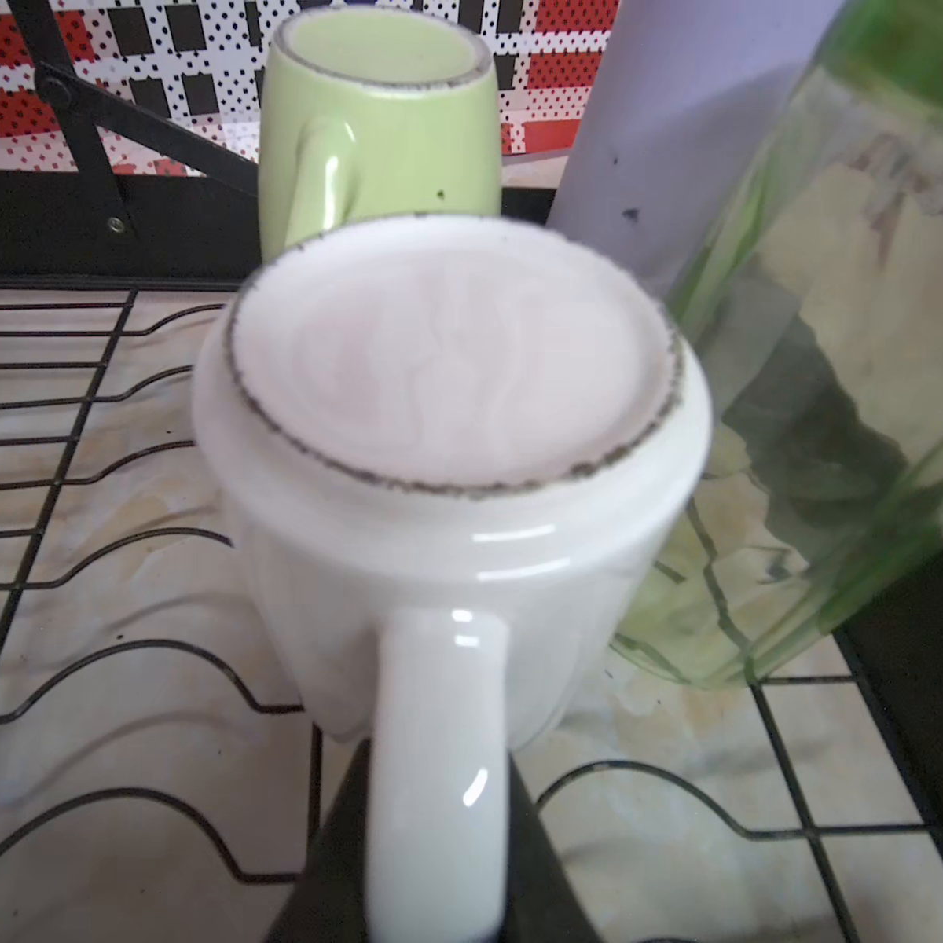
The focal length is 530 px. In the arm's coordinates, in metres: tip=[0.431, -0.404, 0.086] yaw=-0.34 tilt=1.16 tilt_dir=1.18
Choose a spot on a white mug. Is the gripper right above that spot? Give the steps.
White mug: at (448, 490)
Where the gripper would land: (427, 766)
Gap right in the image ≈ -0.003 m
Gap up in the image ≈ 0.015 m
Image right, in the arm's axes = (cos(yaw), sin(yaw)) = (cos(-0.34), sin(-0.34)) = (0.943, -0.333)
Image up, in the arm's axes = (-sin(yaw), cos(yaw)) = (0.333, 0.943)
Move = gap right · image right + gap up · image up = -0.003 · (0.943, -0.333) + 0.015 · (0.333, 0.943) = (0.002, 0.015) m
Target = tip + move = (0.431, -0.404) + (0.002, 0.015) = (0.433, -0.389) m
Distance to move = √(0.002² + 0.015²) = 0.015 m
Lined up (within 0.02 m)? 0.015 < 0.02, so yes
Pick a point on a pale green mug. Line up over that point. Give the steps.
Pale green mug: at (382, 137)
Where the gripper would land: (427, 766)
Gap right in the image ≈ -0.015 m
Gap up in the image ≈ 0.115 m
Image right, in the arm's axes = (cos(yaw), sin(yaw)) = (cos(-0.34), sin(-0.34)) = (0.943, -0.333)
Image up, in the arm's axes = (-sin(yaw), cos(yaw)) = (0.333, 0.943)
Move = gap right · image right + gap up · image up = -0.015 · (0.943, -0.333) + 0.115 · (0.333, 0.943) = (0.024, 0.113) m
Target = tip + move = (0.431, -0.404) + (0.024, 0.113) = (0.455, -0.291) m
Distance to move = √(0.024² + 0.113²) = 0.116 m
Lined up already (within 0.02 m)? 0.116 ≥ 0.02, so no
